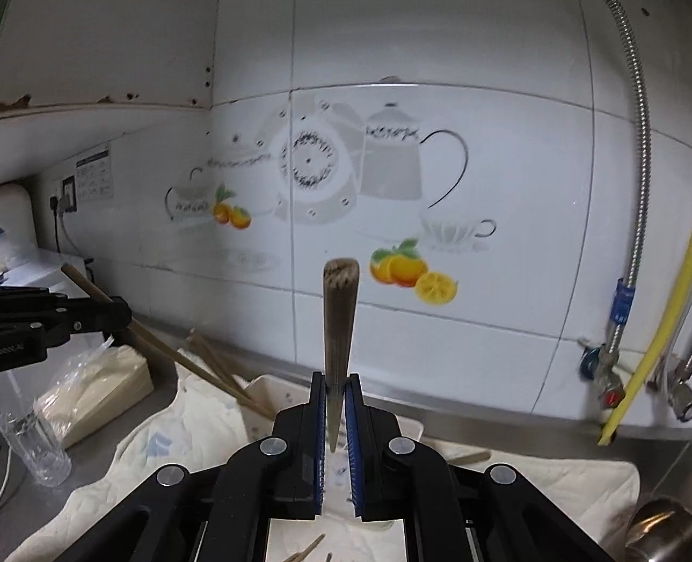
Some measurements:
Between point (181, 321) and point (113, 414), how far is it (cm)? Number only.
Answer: 21.7
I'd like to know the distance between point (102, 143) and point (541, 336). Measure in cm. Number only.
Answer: 78.6
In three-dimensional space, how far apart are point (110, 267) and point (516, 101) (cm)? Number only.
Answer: 75.0
